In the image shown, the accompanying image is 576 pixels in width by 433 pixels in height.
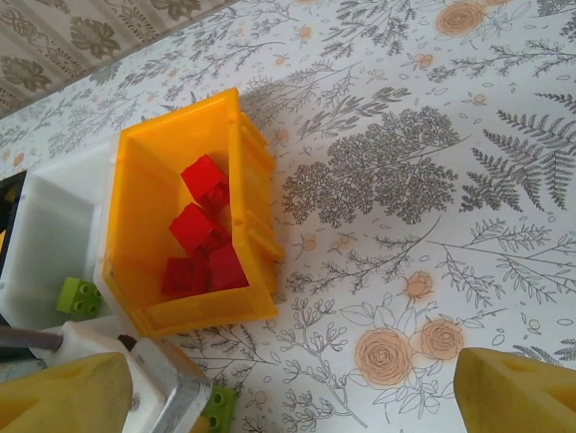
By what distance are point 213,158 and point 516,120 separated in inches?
10.29

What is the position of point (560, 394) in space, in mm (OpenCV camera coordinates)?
(49, 32, 69)

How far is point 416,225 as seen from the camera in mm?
296

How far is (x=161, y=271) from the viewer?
34.2 cm

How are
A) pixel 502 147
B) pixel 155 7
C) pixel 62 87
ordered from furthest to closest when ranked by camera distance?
pixel 62 87, pixel 155 7, pixel 502 147

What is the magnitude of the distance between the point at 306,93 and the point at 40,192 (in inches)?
11.18

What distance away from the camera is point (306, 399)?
27.8 cm

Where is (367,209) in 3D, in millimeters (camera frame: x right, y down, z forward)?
(64, -6, 317)

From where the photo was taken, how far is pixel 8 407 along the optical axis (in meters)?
0.07

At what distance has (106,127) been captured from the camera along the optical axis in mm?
503

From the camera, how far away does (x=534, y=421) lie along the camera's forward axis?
0.213 ft

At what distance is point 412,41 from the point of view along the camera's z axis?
14.37 inches

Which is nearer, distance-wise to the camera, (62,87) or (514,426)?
(514,426)

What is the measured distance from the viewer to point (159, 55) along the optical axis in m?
0.52

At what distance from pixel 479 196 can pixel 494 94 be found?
0.09m

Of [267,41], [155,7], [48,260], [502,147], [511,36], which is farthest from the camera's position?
[155,7]

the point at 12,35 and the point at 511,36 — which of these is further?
the point at 12,35

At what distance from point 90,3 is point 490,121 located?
519mm

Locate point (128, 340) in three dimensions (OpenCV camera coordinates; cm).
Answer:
(-8.0, 6.2, 19.3)

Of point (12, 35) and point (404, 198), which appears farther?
point (12, 35)

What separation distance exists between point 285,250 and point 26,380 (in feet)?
0.86

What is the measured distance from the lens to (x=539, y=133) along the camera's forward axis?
0.941ft
